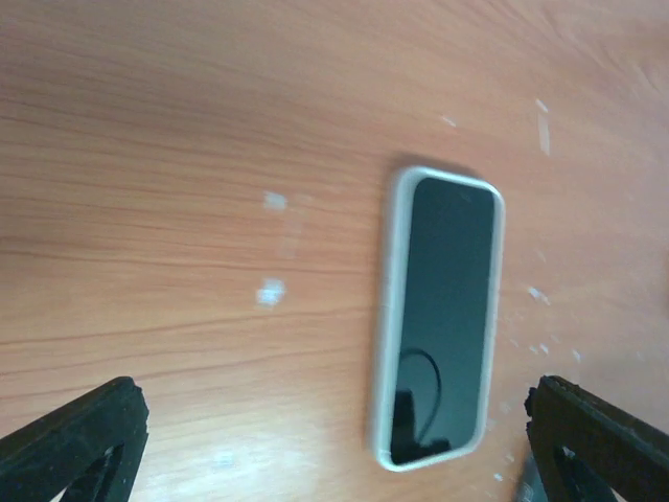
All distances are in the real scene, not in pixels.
the spot at (x=526, y=236) ↔ the spot at (x=398, y=428) distance:
15.1 centimeters
the spot at (x=119, y=84) to the spot at (x=330, y=100) dist:
8.6 centimeters
proximity winner the spot at (x=119, y=84) vs the spot at (x=432, y=167):
The spot at (x=119, y=84)
the spot at (x=457, y=320) distance from viewpoint:
21.7 centimeters
farther from lens, the spot at (x=526, y=236) or the spot at (x=330, y=100):
The spot at (x=526, y=236)
depth reading for the spot at (x=398, y=428):
20.0 centimeters
